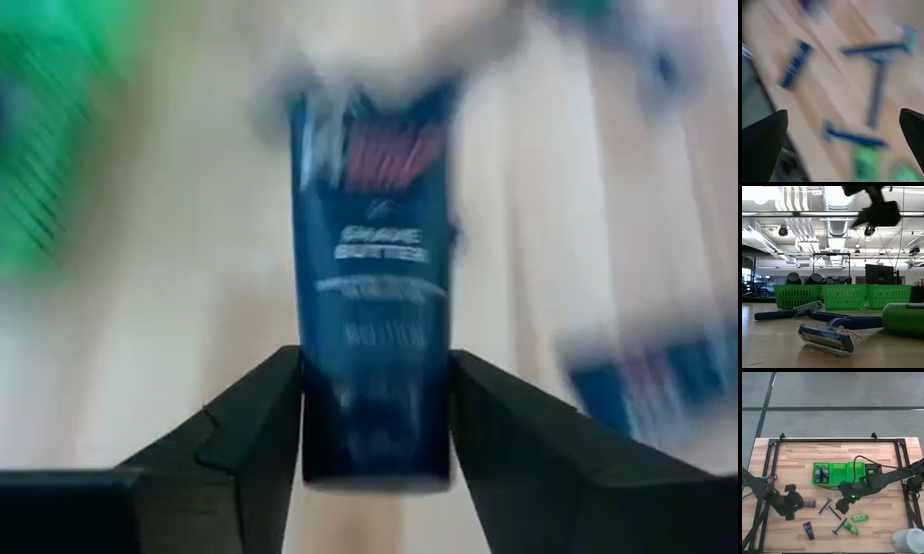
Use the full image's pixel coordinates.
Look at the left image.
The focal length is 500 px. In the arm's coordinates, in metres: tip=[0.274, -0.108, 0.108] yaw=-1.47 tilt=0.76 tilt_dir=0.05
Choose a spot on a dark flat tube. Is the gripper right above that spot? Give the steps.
Dark flat tube: at (374, 293)
Going straight down, the gripper lands at: (374, 368)
Gap right in the picture ≈ -0.002 m
Gap up in the picture ≈ 0.008 m
Picture right, in the arm's axes = (cos(yaw), sin(yaw)) = (cos(-1.47), sin(-1.47)) = (0.101, -0.995)
Picture up, in the arm's axes = (-sin(yaw), cos(yaw)) = (0.995, 0.101)
Move = gap right · picture right + gap up · picture up = -0.002 · (0.101, -0.995) + 0.008 · (0.995, 0.101) = (0.008, 0.003) m
Goal = tip + move = (0.274, -0.108) + (0.008, 0.003) = (0.282, -0.105) m
Length of the move = √(0.008² + 0.003²) = 0.009 m
Lined up (within 0.02 m)? 0.009 < 0.02, so yes
